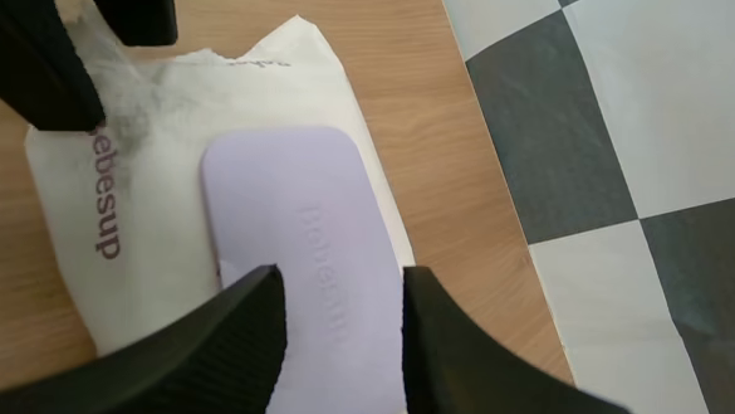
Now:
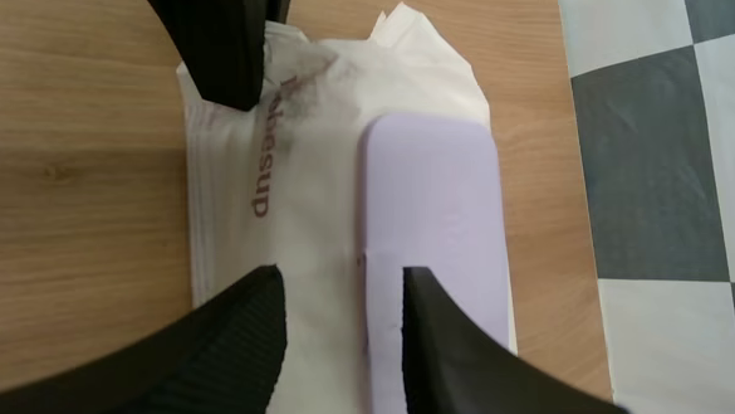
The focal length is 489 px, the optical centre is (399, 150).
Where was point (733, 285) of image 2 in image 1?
[641, 221]
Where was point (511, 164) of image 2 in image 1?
[418, 152]
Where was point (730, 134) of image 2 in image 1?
[609, 83]
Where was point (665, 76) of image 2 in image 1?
[544, 42]
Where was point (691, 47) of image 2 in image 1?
[560, 11]
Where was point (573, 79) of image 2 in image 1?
[467, 63]
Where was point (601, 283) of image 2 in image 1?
[531, 248]
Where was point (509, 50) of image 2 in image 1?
[396, 46]
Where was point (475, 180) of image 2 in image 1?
[349, 167]
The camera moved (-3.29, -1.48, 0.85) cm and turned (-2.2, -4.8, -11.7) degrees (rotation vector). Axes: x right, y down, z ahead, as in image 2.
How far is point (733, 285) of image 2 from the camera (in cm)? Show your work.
Match in image 1: (641, 221)
Lens distortion: small
Without the rotation = (641, 221) rotated by (2.2, 4.8, 11.7) degrees = (673, 258)
Shift in x = 673 − 733 = -60 px
Pixels from centre = 673 − 399 = 274 px
Depth = (focal length × move right − pixels from centre × move ahead) / shift = (489 × (-3.29) − 274 × 0.85) / (-60) = (-1608.81 − 232.9) / (-60) = -1841.71 / (-60) = 30.7 cm
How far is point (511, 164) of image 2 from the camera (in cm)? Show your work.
Match in image 1: (418, 152)
Lens distortion: small
Without the rotation = (418, 152) rotated by (2.2, 4.8, 11.7) degrees = (460, 141)
Shift in x = 460 − 511 = -51 px
Pixels from centre = 460 − 399 = 61 px
Depth = (focal length × move right − pixels from centre × move ahead) / shift = (489 × (-3.29) − 61 × 0.85) / (-51) = (-1608.81 − 51.85) / (-51) = -1660.66 / (-51) = 32.6 cm
